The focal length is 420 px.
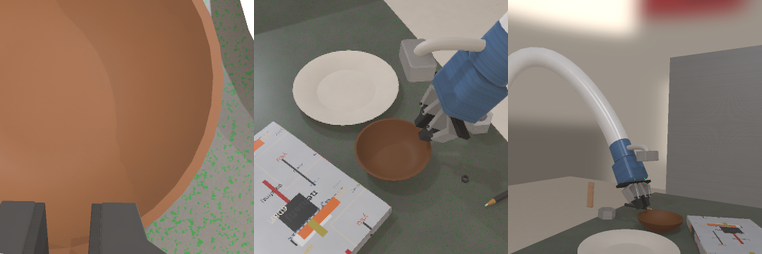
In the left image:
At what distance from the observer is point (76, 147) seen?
0.144 meters

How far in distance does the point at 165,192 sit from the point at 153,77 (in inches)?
1.64

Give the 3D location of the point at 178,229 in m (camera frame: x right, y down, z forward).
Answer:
(0.018, 0.035, 0.147)

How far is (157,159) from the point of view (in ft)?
0.443

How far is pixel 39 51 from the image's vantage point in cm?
14.7

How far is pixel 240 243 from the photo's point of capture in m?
0.148

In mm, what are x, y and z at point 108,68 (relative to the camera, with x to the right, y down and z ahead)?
(-7, -20, 147)

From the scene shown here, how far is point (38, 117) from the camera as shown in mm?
144

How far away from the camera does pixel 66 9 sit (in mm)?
148

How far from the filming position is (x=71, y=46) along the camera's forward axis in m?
0.148

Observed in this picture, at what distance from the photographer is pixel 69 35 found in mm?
148

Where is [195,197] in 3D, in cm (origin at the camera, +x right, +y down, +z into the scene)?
(2.4, 2.5, 14.9)

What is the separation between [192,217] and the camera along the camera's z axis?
14.8 centimetres

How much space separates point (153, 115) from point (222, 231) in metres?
0.047

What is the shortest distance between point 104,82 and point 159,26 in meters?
0.026
